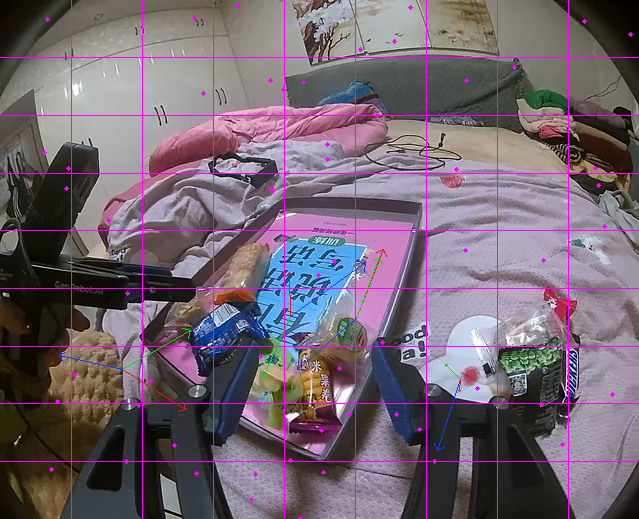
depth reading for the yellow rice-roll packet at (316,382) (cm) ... 15.0
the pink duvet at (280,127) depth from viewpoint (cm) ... 85.6
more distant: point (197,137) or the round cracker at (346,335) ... point (197,137)
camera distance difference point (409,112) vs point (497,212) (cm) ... 123.8
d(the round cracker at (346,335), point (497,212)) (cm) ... 31.0
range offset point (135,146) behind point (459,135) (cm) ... 69.5
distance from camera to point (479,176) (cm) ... 40.2
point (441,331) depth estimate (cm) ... 17.8
